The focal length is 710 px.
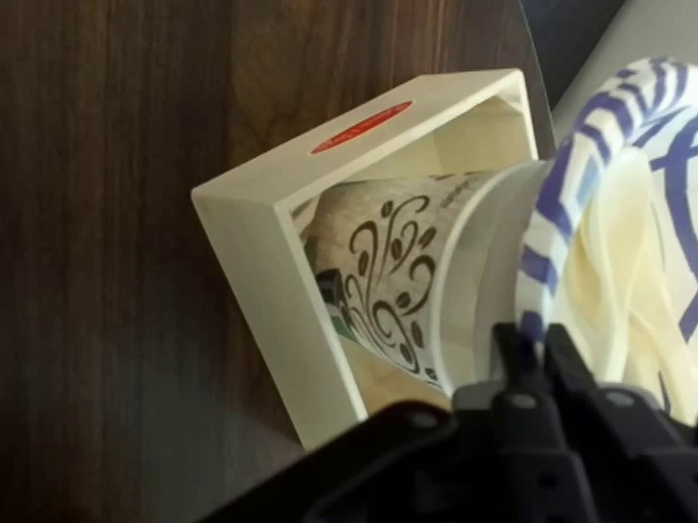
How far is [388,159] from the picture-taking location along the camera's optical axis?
1.093ft

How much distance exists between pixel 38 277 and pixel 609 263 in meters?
0.191

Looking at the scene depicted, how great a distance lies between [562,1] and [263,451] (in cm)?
118.8

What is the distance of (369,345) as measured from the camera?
258mm

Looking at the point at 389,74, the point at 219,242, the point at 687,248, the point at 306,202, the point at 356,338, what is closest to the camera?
the point at 687,248

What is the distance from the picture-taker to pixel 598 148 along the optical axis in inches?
6.41

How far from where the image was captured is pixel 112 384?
276mm

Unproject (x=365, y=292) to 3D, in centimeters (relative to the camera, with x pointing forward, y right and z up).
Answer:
(24.4, 0.6, -1.1)

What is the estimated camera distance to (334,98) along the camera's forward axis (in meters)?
0.321

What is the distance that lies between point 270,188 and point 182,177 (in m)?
0.046

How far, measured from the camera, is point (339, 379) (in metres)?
0.266

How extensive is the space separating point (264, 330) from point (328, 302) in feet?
0.139

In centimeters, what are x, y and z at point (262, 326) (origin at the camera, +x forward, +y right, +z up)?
(29.7, -3.6, -2.7)

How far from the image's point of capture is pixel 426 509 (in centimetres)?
11.9

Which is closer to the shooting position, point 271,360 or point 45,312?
point 45,312

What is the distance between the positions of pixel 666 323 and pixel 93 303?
198 millimetres

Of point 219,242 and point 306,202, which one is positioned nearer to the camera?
point 306,202

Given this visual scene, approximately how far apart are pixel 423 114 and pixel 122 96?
11.2cm

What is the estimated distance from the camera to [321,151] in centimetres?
27.9

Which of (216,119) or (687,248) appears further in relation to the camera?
(216,119)

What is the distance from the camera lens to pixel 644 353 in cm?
19.5

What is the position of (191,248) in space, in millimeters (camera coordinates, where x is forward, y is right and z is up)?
(289, -63, 5)

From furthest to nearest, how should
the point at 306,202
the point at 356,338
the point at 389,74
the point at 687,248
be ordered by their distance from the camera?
the point at 389,74 → the point at 356,338 → the point at 306,202 → the point at 687,248
